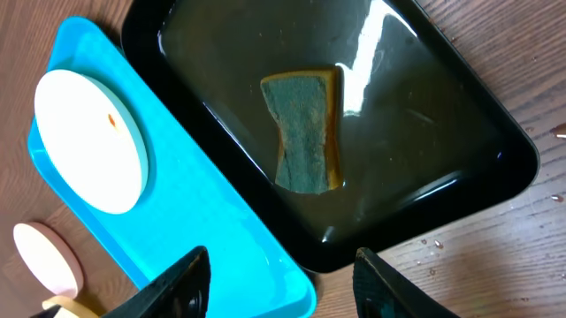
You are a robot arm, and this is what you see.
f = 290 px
Could you work out the 3D offset from the gripper's fingertips to the sponge? Three numbers please, in inches, along the camera axes: x right, y up, z backward.
(0.5, 3.2, -4.4)

